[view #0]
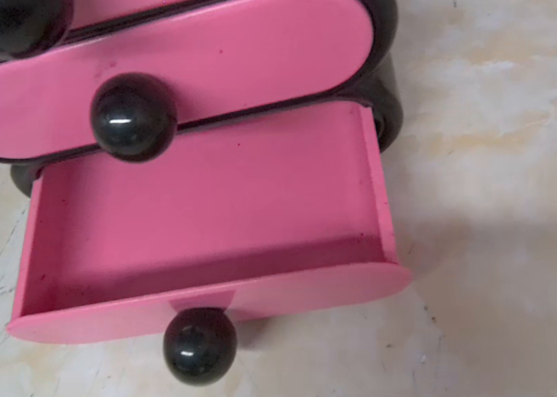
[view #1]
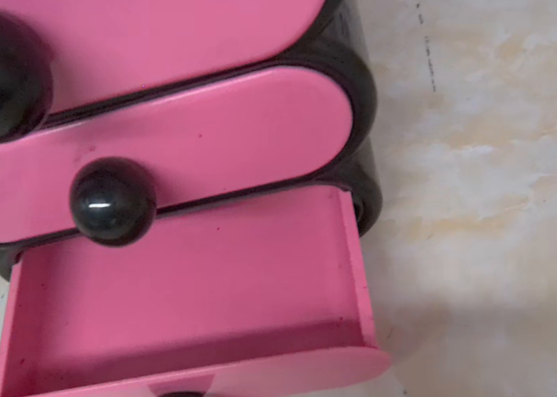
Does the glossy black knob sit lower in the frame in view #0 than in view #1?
No.
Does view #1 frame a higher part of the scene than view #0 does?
Yes.
